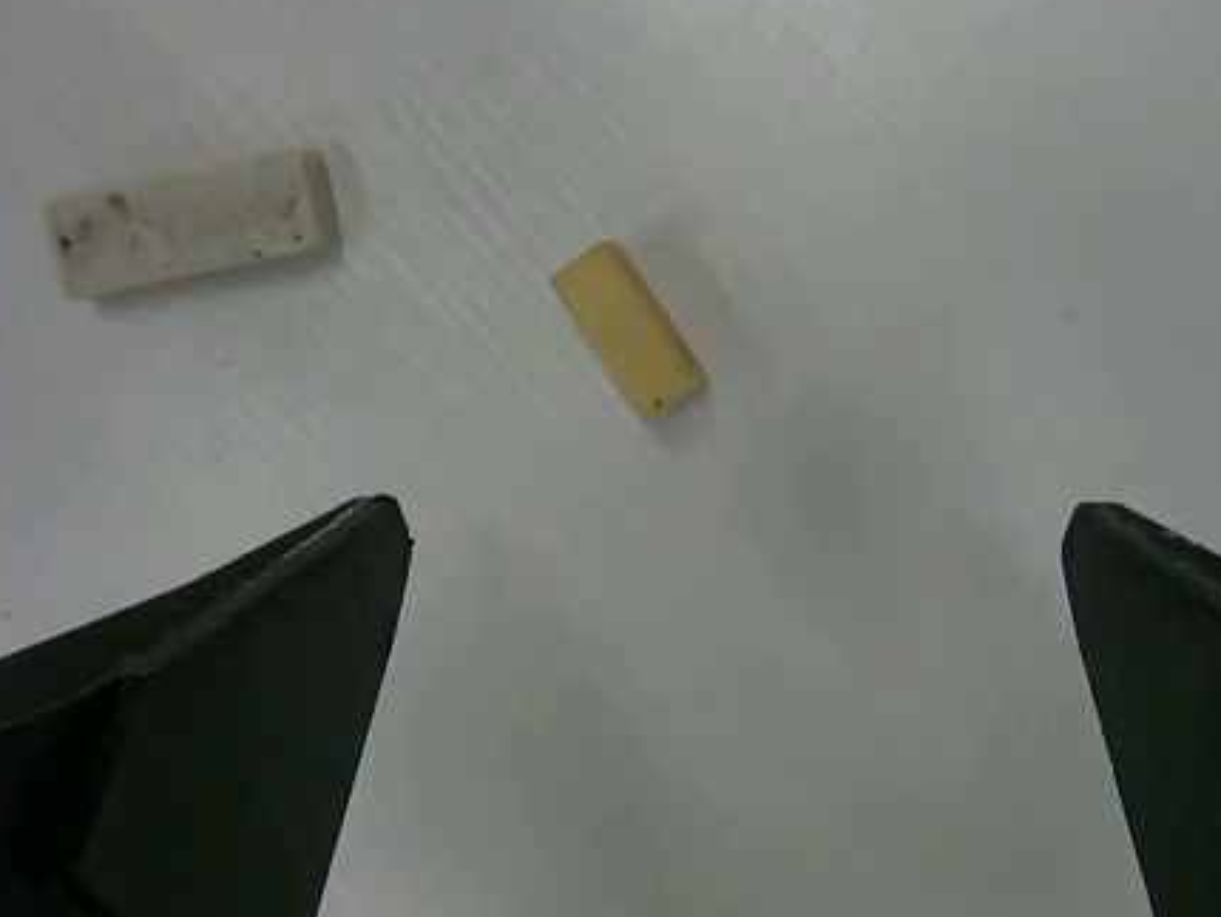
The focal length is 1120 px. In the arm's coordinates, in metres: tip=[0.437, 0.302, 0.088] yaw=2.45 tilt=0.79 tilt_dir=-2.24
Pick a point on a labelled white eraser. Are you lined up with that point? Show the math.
Labelled white eraser: at (174, 228)
Where the gripper would land, going straight down: (744, 443)
Gap right in the picture ≈ -0.113 m
Gap up in the picture ≈ 0.045 m
Picture right, in the arm's axes = (cos(yaw), sin(yaw)) = (cos(2.45), sin(2.45)) = (-0.770, 0.638)
Picture up, in the arm's axes = (-sin(yaw), cos(yaw)) = (-0.638, -0.770)
Move = gap right · picture right + gap up · picture up = -0.113 · (-0.770, 0.638) + 0.045 · (-0.638, -0.770) = (0.058, -0.107) m
Target = tip + move = (0.437, 0.302) + (0.058, -0.107) = (0.495, 0.195) m
Distance to move = √(0.058² + (-0.107)²) = 0.122 m
Lined up (within 0.02 m)? 0.122 ≥ 0.02, so no
